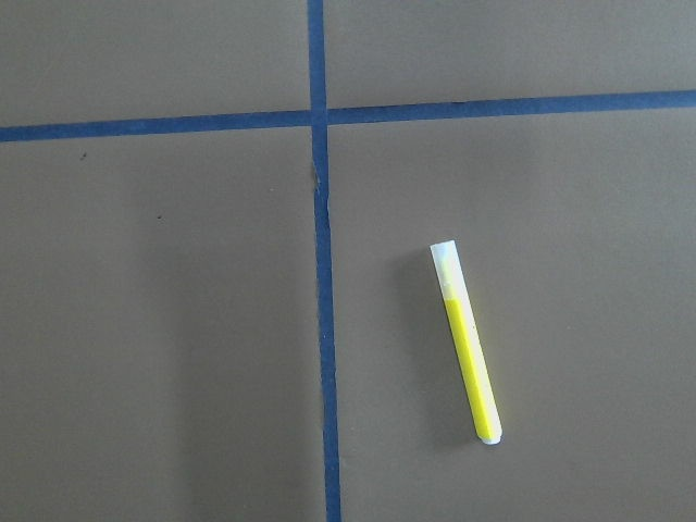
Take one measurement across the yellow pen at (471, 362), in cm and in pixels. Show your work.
True size ~ 13.5 cm
Edge pixels: (441, 242), (492, 443)
Size in pixels = sqrt((492 - 441)**2 + (443 - 242)**2) = 207 px
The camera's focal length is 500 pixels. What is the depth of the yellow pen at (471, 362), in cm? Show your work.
Distance = focal length * true size / size in pixels = 500 * 13.5 / 207 = 32.6 cm
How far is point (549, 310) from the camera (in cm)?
32.3
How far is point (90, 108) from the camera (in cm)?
33.3
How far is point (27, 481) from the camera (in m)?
0.354
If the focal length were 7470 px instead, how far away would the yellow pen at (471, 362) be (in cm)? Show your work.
Distance = focal length * true size / size in pixels = 7470 * 13.5 / 207 = 487.2 cm
